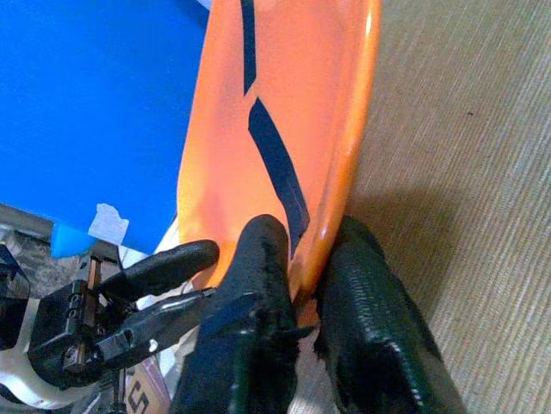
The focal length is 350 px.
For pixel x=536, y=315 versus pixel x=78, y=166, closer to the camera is pixel x=536, y=315.
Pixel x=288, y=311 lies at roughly 0.062 m from the camera.
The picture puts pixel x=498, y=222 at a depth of 0.113 m.
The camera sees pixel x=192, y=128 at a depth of 0.275 m.
